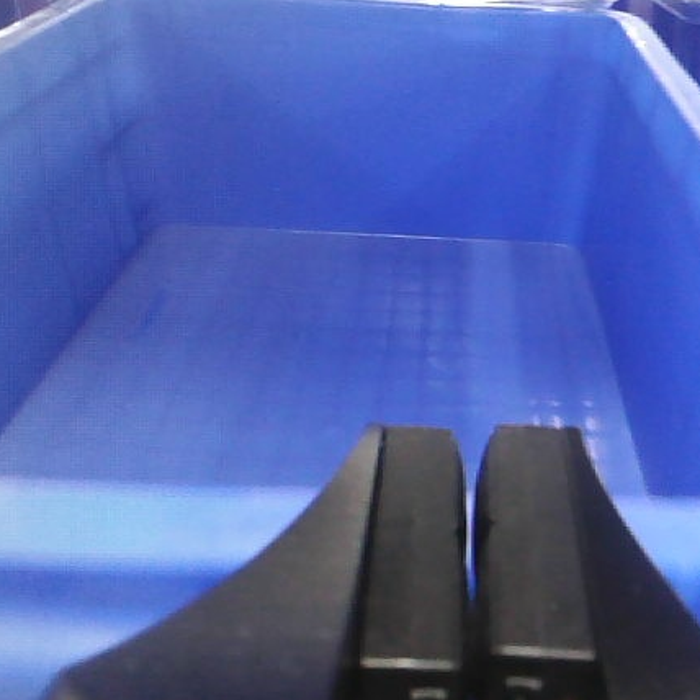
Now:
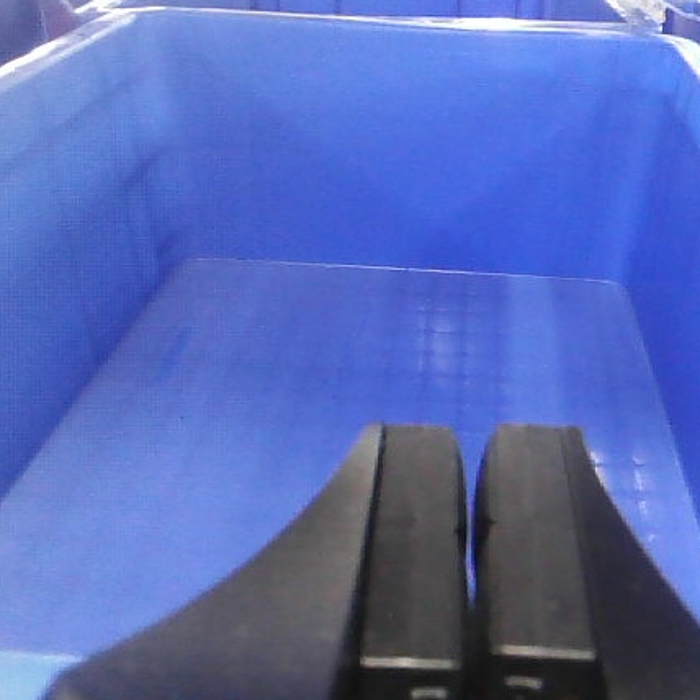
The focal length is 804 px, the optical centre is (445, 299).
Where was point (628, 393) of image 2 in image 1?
[579, 345]
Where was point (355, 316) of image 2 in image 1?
[324, 278]
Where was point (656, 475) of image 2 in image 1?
[603, 415]
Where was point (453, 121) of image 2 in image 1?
[415, 93]
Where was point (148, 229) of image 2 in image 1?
[123, 197]
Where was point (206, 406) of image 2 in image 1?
[184, 361]
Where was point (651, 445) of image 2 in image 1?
[599, 391]
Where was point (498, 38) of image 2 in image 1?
[456, 13]
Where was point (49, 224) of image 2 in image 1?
[32, 189]
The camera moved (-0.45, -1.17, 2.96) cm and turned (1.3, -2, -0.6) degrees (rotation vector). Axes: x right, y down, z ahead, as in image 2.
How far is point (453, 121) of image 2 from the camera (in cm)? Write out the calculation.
In image 1: (415, 93)
Lens distortion: small
With the camera's turn undone = (415, 93) rotated by (-1.3, 2, 0.6) degrees = (445, 112)
Parallax in y = 112 − 121 = -9 px, too small to triangulate
Estimated depth ≈ 48.2 cm
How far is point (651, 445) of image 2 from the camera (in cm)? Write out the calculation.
In image 1: (599, 391)
Lens distortion: small
With the camera's turn undone = (599, 391) rotated by (-1.3, 2, 0.6) degrees = (628, 412)
Parallax in y = 412 − 445 = -33 px
Pixels from centre = 412 − 299 = 113 px
Depth = (focal length × move down − pixels from centre × move ahead) ÷ parallax = (804 × (-1.17) − 113 × 2.96) ÷ (-33) = (-940.68 − 334.48) ÷ (-33) = -1275.16 ÷ (-33) = 38.6 cm
